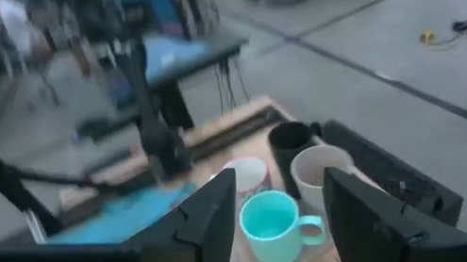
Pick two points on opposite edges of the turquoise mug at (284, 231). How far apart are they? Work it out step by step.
True size ≈ 10.7 cm
Opposite edges: (259, 193), (299, 254)
Size in pixels = √((299 − 259)² + (254 − 193)²) = 73 px
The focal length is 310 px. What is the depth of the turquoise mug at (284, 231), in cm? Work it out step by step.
Distance from the camera = focal length × true size / size in pixels = 310 × 10.7 / 73 = 45.4 cm
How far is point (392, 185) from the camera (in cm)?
101.9
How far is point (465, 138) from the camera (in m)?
1.817
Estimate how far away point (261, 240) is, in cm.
40.8
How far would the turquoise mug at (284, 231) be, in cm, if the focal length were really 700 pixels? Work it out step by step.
Distance from the camera = focal length × true size / size in pixels = 700 × 10.7 / 73 = 102.6 cm
